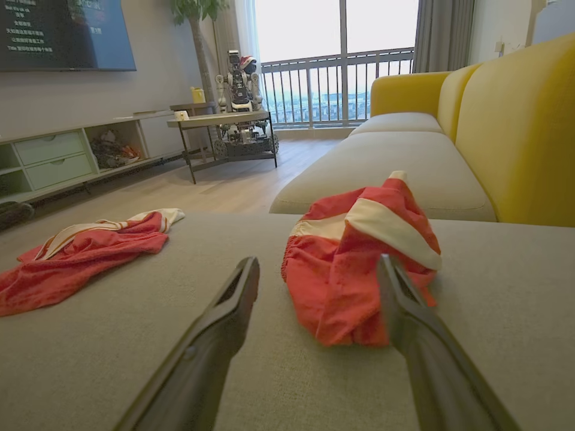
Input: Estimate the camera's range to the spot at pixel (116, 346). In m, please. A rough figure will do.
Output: 0.30 m
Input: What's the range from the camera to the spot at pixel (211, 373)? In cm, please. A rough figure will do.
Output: 7 cm
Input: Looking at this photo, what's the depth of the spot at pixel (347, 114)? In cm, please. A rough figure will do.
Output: 405 cm
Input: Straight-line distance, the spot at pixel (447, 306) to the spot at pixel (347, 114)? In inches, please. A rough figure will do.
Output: 161 in
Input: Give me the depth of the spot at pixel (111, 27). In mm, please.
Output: 2693 mm
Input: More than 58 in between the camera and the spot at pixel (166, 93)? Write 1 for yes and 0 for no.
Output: 1
